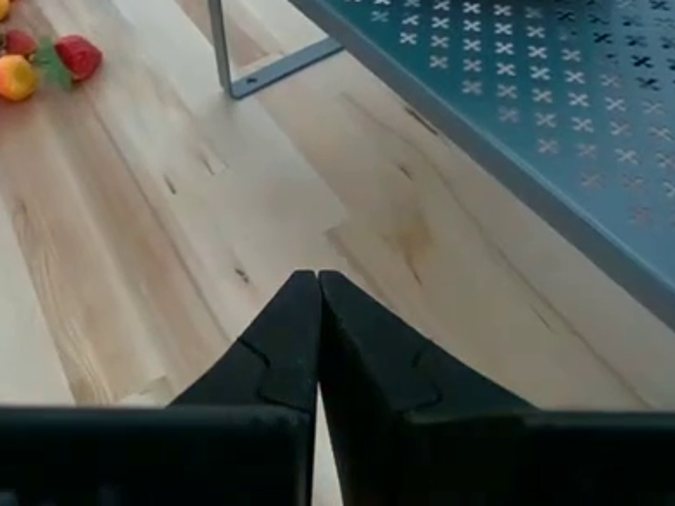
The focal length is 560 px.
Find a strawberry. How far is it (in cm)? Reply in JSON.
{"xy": [82, 57], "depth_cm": 39.3}
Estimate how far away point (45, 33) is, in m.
0.445
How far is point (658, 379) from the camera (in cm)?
26.0
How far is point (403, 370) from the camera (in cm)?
6.5
